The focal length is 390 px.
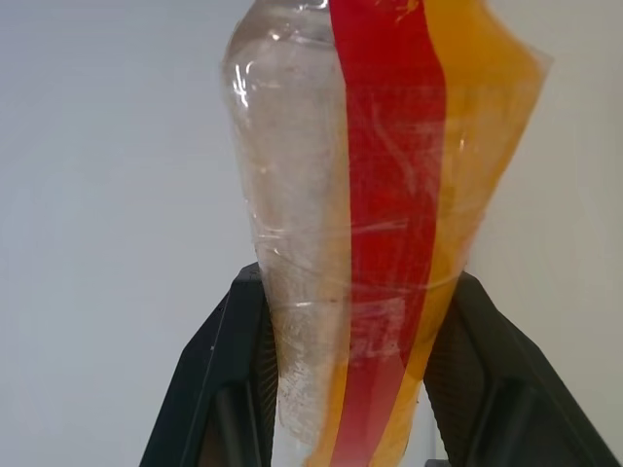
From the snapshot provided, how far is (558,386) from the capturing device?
0.212 feet

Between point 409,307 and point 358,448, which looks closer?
point 409,307

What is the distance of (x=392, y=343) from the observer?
6.9cm

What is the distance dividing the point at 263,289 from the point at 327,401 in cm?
2.7

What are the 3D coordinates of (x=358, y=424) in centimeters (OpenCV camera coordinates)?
(1.0, 4.1, 8.2)

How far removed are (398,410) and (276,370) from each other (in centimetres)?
2.8

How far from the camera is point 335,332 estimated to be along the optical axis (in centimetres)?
6.8

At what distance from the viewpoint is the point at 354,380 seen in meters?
0.074

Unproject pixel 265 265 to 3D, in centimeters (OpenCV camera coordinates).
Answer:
(-0.9, 0.5, 7.1)

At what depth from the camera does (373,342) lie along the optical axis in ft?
0.226

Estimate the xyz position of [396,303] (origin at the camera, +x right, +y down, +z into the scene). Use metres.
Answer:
(0.014, 0.011, 0.065)

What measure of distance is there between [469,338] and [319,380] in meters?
0.030

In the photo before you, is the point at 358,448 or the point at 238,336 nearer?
the point at 238,336

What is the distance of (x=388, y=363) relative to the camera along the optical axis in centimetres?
7.2

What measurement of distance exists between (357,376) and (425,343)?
1.4 cm

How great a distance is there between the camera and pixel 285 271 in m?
0.068

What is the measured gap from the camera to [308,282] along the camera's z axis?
6.6 cm

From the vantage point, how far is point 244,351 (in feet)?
0.202
